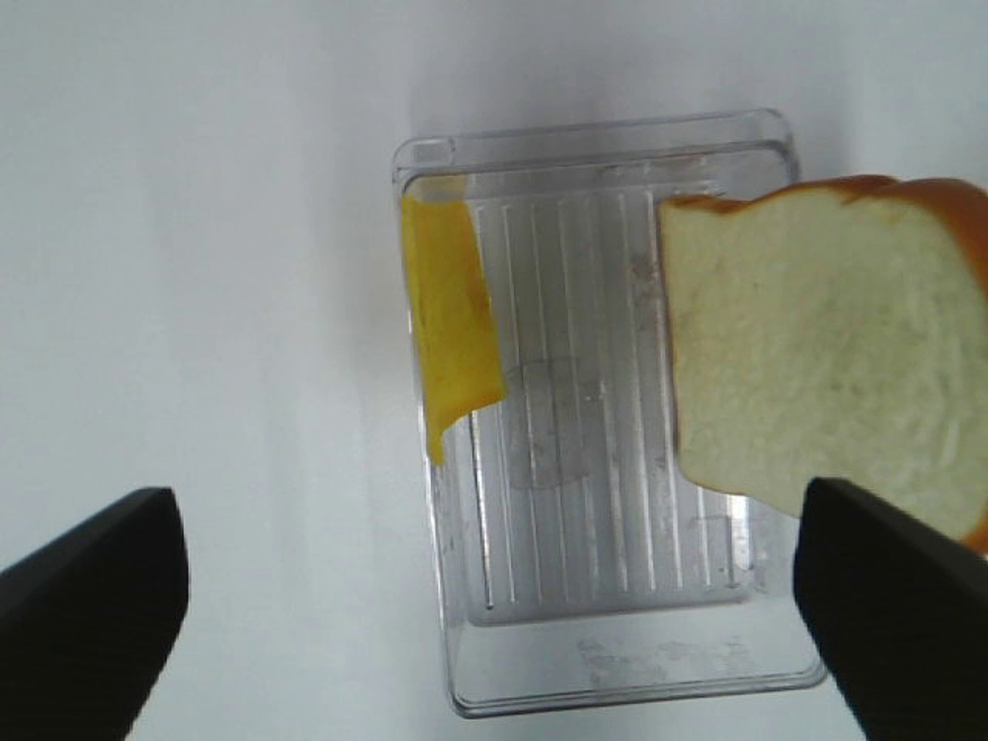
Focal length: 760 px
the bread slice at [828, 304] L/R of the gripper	right
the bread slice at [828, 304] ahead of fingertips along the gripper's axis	101 millimeters
